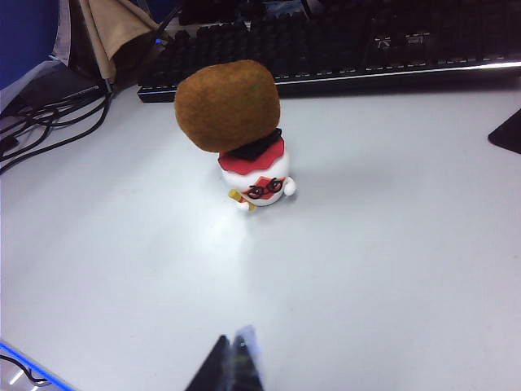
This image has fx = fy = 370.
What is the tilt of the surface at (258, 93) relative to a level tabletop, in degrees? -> 72°
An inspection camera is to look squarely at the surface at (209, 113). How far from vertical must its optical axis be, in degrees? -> 78°
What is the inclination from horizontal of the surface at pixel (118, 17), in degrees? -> 75°
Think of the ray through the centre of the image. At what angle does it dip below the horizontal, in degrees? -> 41°
